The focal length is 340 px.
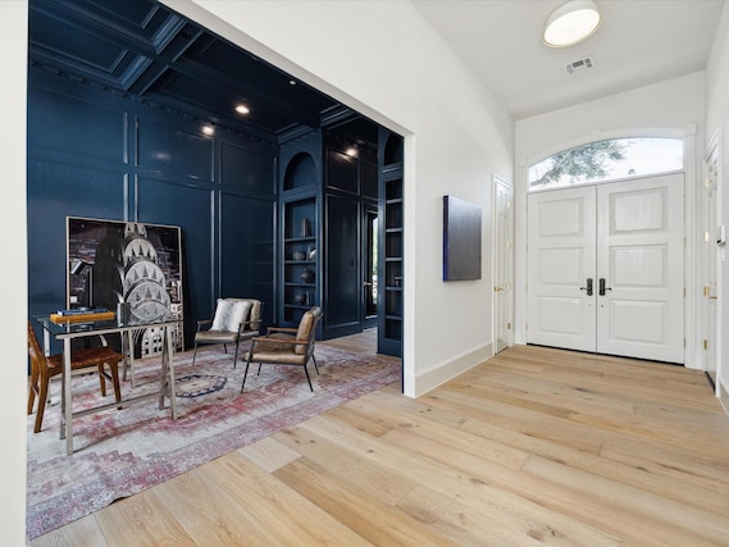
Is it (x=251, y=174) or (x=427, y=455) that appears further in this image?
(x=251, y=174)

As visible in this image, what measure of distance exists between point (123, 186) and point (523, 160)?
5685 mm

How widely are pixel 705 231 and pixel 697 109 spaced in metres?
1.49

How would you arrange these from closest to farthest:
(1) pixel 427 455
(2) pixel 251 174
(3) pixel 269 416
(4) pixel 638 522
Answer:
(4) pixel 638 522, (1) pixel 427 455, (3) pixel 269 416, (2) pixel 251 174

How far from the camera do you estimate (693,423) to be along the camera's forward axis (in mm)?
2587

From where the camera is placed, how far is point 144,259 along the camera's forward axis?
14.8ft

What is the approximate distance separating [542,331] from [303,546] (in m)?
4.72

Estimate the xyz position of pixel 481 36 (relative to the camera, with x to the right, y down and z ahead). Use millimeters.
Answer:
(1218, -2470, 3510)

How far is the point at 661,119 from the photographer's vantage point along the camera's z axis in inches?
165

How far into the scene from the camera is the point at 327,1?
228cm

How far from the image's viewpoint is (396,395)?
10.5 feet

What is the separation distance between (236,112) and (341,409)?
465cm

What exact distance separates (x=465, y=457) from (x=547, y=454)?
54cm

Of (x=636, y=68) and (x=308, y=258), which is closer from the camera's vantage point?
(x=636, y=68)

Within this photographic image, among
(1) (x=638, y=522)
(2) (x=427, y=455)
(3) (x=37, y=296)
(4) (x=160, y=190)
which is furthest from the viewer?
(4) (x=160, y=190)

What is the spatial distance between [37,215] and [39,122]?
1.04 meters

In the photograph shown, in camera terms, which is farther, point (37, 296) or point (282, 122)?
point (282, 122)

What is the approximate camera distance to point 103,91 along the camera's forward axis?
4290mm

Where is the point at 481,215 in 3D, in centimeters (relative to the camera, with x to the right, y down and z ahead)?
(145, -72, 419)

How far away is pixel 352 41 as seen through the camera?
2.48m

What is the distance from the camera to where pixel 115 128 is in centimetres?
439

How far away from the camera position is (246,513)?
5.50 ft

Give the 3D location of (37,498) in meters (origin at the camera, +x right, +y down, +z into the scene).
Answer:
(-1.69, 1.17, 1.78)
